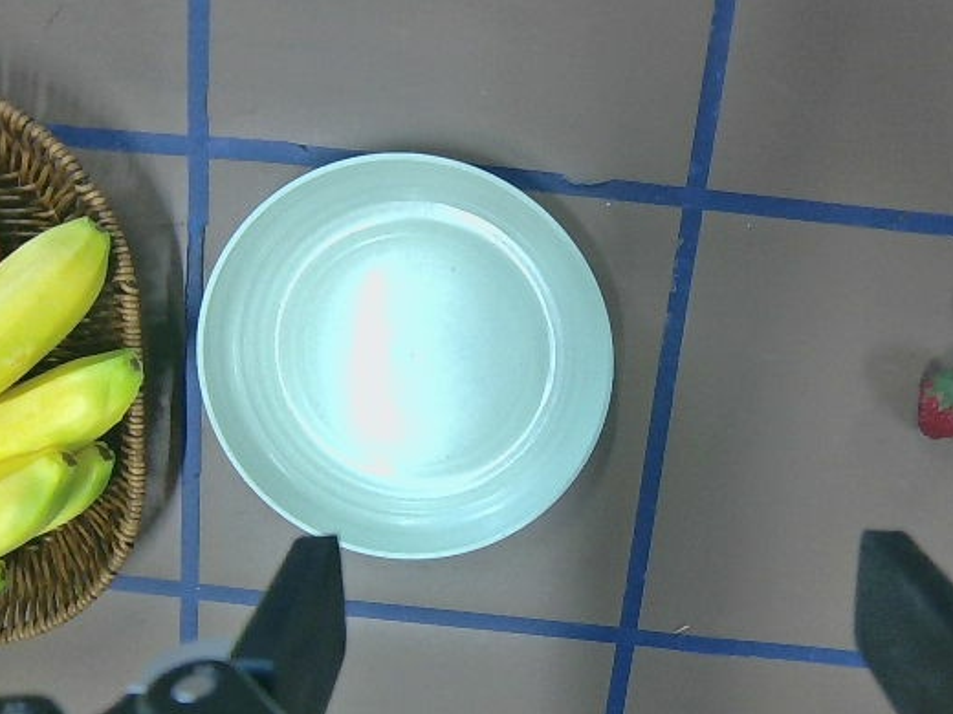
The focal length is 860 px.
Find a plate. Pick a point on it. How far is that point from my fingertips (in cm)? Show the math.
Where the fingertips would meet: pixel (598, 553), depth ≈ 15.9 cm
Plate: pixel (405, 334), depth ≈ 42.2 cm
Ahead = object depth − fingertip depth = 42.2 − 15.9 = 26.3 cm
Right of the fingertips ≈ -7.6 cm
Down from the fingertips ≈ -4.4 cm
Total distance = √(ahead² + right² + down²) = √(26.3² + (-7.6)² + (-4.4)²) = 27.7 cm
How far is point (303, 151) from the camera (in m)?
0.408
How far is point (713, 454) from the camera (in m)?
0.443
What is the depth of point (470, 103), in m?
0.402
